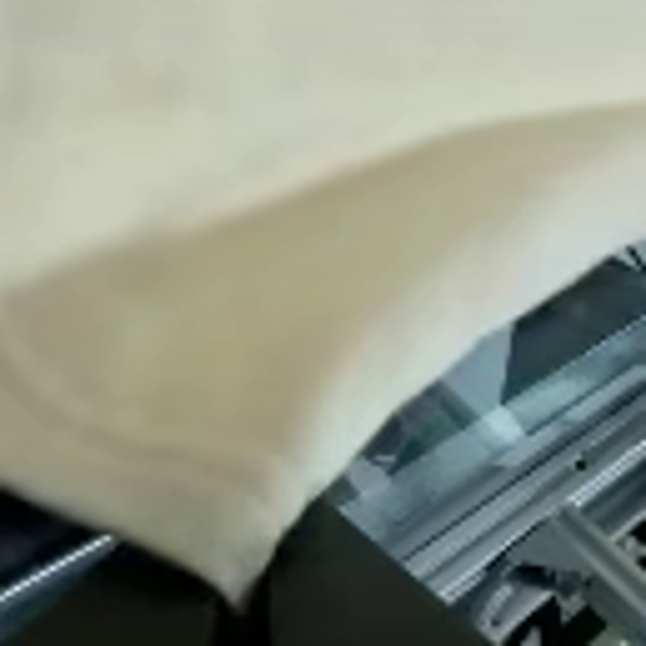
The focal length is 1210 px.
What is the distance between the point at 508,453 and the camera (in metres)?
0.511

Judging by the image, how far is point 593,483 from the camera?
0.553 meters

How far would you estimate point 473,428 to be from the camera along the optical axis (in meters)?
0.462

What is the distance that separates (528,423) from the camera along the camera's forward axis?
1.663 ft

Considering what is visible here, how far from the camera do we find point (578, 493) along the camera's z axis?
0.543 m

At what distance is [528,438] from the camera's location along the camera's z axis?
1.700 feet

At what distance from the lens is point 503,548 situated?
50.8 centimetres

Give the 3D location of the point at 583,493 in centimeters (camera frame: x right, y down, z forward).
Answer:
(11.6, 7.6, 54.7)

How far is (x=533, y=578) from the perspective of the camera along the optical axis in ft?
1.718

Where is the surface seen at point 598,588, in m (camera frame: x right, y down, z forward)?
(0.114, 0.110, 0.507)

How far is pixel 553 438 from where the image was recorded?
53.4 centimetres
